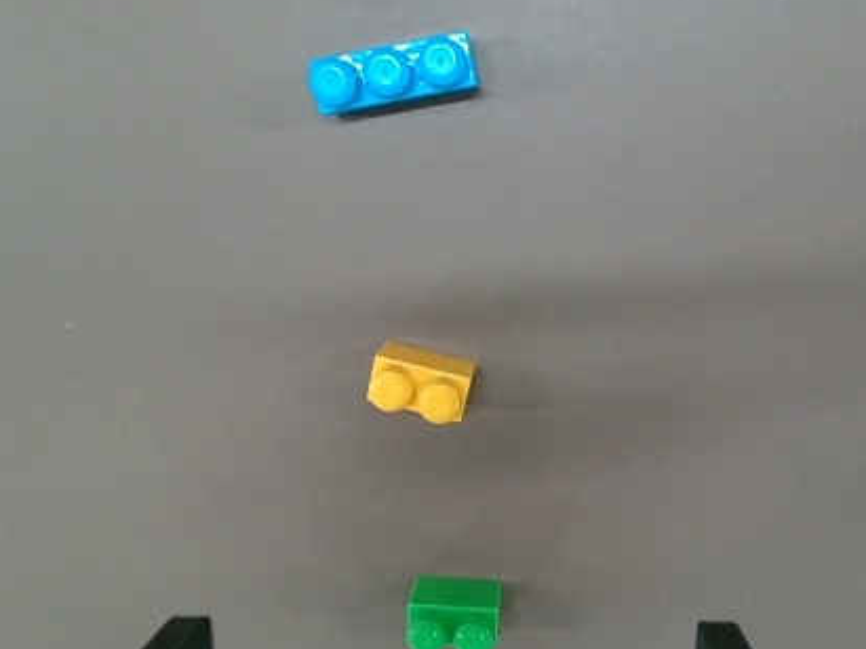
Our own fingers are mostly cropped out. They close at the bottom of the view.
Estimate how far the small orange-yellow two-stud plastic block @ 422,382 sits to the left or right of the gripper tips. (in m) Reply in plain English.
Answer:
Taken left-right from the claw, the small orange-yellow two-stud plastic block @ 422,382 is located 0.045 m left.
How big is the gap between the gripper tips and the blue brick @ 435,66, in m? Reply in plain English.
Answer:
The separation between the fingertips and the blue brick @ 435,66 measures 0.361 m.
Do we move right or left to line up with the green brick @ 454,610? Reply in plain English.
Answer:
From the hand's current position, the green brick @ 454,610 is to the left.
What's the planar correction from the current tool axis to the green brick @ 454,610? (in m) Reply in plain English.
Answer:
Aligning the claw with the green brick @ 454,610 in gripper coordinates takes 0.029 m left and 0.165 m down.
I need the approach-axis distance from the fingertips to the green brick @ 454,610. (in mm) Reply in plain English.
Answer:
Along where the gripper points, the separation between its tips and the green brick @ 454,610 is 383 mm.
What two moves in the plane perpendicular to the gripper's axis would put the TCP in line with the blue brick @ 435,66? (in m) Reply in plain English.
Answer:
To center the blue brick @ 435,66 on the tool axis, the gripper moves 0.032 m left and 0.183 m up.
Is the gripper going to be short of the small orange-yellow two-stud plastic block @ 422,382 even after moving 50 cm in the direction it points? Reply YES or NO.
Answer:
NO
